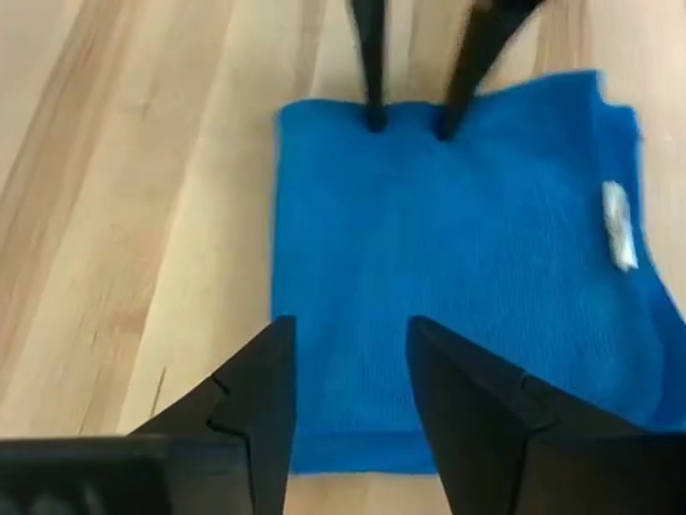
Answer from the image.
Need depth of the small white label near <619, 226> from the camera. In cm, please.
~18.9cm.

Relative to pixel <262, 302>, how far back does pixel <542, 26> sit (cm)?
~5.6cm.

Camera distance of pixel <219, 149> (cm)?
~20.4cm.

